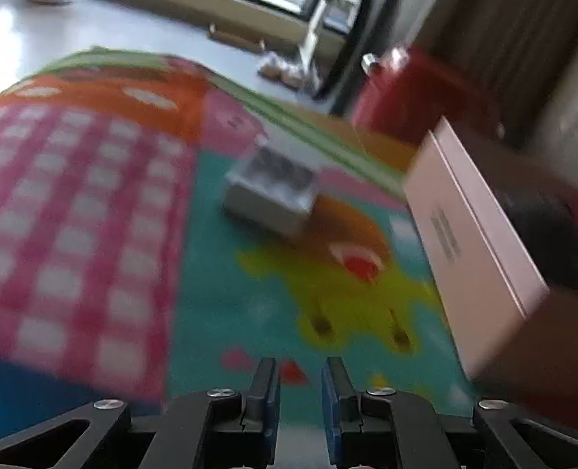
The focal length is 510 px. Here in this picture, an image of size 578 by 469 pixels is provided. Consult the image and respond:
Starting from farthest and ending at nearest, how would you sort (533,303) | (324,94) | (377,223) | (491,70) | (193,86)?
(324,94)
(491,70)
(193,86)
(377,223)
(533,303)

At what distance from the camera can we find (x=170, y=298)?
0.215 metres

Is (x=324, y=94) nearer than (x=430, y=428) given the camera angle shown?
No

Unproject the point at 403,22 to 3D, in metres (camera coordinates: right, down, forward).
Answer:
(0.273, -0.512, 1.137)

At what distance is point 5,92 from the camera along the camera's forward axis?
322 mm

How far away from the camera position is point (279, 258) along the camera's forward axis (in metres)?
0.269

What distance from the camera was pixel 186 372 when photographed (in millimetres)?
187

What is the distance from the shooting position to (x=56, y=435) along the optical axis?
0.078 m

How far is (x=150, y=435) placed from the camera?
8.5 cm

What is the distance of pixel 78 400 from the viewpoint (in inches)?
6.15

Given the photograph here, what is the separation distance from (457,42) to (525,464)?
1070 millimetres

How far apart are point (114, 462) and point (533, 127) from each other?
3.566 ft

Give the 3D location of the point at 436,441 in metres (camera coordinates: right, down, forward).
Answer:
(0.024, 0.035, 0.078)

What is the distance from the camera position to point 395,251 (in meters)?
0.322

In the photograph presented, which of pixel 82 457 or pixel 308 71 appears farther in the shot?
pixel 308 71

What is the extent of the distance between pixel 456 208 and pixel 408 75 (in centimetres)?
61.2

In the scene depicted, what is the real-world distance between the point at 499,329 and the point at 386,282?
0.249 ft

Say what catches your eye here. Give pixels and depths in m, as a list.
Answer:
- grey tray (272, 194): 0.286 m
